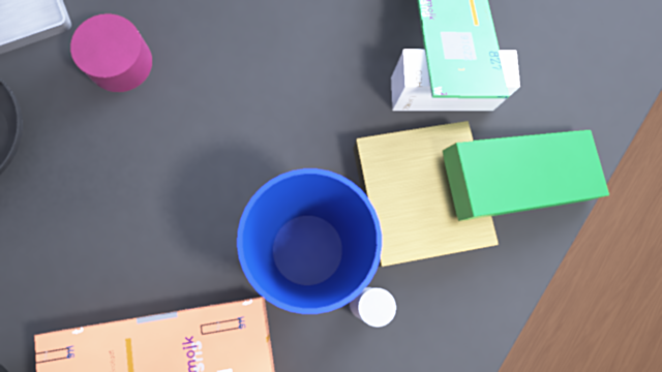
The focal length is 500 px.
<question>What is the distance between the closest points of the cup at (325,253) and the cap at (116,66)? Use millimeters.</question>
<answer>around 164 mm</answer>
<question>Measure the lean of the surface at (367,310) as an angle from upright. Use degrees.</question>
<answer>around 90 degrees</answer>
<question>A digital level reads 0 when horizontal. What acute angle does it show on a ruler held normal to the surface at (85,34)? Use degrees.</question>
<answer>around 90 degrees</answer>
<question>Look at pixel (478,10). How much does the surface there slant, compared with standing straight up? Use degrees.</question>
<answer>around 75 degrees</answer>
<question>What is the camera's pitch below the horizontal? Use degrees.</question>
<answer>around 78 degrees</answer>
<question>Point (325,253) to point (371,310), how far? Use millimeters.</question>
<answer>around 79 mm</answer>
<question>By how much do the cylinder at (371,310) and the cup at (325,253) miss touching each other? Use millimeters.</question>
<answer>around 11 mm</answer>
